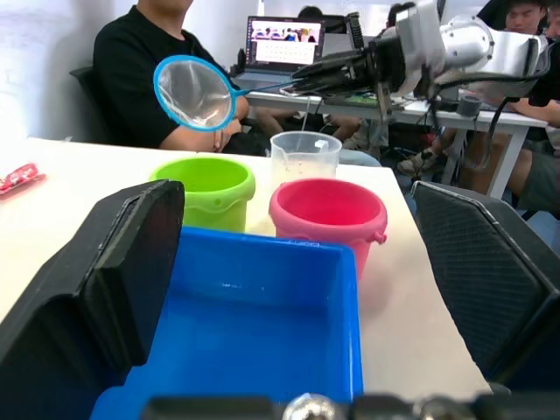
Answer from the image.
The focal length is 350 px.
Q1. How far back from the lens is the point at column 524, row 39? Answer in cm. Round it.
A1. 35 cm.

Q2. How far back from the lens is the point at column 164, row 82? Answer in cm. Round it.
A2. 32 cm.

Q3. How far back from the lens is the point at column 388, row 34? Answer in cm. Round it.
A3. 33 cm.

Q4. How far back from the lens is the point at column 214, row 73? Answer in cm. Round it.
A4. 33 cm.

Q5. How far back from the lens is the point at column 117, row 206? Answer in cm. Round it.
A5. 7 cm.

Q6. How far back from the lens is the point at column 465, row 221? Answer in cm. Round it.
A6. 7 cm.

